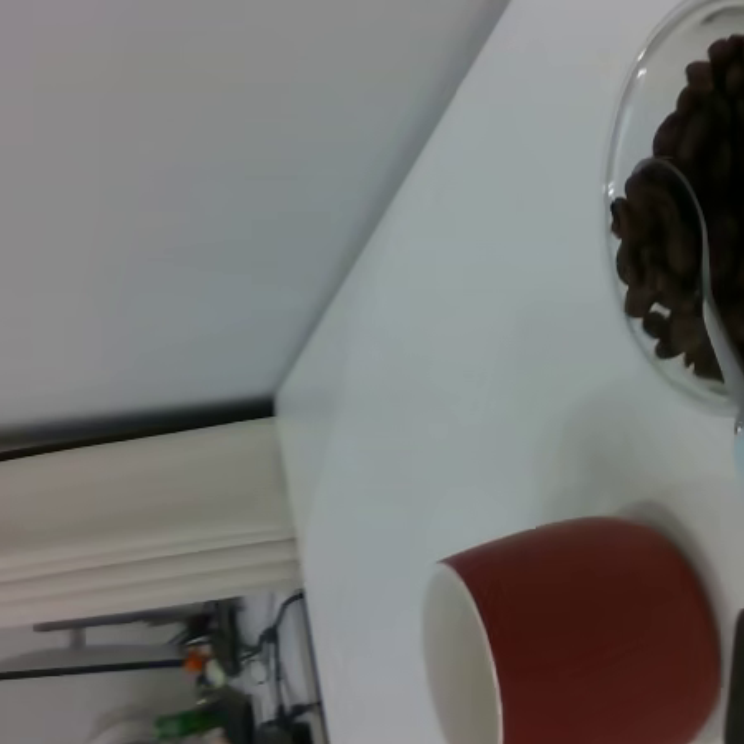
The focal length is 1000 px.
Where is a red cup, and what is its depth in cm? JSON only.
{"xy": [572, 652], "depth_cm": 32.6}
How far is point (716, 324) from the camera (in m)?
0.202
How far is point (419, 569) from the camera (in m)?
0.644
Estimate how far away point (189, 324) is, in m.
0.762
